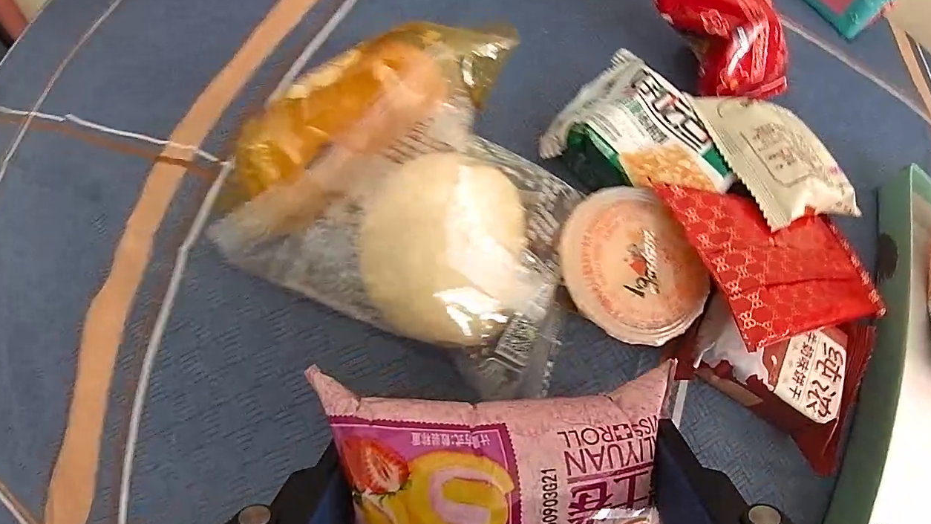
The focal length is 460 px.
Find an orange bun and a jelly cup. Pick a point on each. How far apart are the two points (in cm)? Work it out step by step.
Orange bun: at (352, 108), depth ≈ 11.9 cm
Jelly cup: at (631, 268), depth ≈ 12.7 cm
Gap in the image plane ≈ 9.3 cm
Depth gap = 12.7 - 11.9 = 0.8 cm
Distance = √(gap in the image plane² + depth gap²) = √(9.3² + 0.8²) = 9.3 cm
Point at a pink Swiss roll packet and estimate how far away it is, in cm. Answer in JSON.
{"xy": [500, 496], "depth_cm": 8.7}
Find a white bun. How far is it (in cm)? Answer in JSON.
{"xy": [442, 250], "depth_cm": 11.3}
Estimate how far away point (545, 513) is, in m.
0.089
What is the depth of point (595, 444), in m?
0.095
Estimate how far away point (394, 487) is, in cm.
8.4
